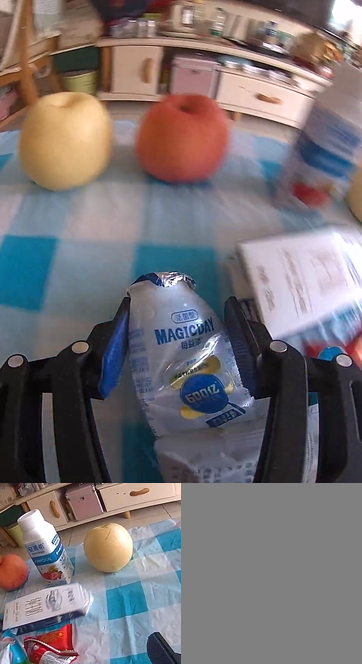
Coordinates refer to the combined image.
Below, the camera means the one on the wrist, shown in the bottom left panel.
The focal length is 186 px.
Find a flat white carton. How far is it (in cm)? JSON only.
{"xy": [44, 605], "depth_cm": 26.7}
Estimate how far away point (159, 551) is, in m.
0.29
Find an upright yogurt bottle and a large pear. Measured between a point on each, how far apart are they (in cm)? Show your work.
Upright yogurt bottle: pixel (44, 547), depth ≈ 28.1 cm
Large pear: pixel (108, 547), depth ≈ 26.4 cm
Difference in the image plane ≈ 9.5 cm
Depth difference = 28.1 - 26.4 = 1.7 cm
Distance = √(difference in the image plane² + depth difference²) = √(9.5² + 1.7²) = 9.7 cm
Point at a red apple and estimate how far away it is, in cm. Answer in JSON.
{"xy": [10, 572], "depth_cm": 35.4}
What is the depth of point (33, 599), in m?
0.28
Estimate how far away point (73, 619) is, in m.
0.27
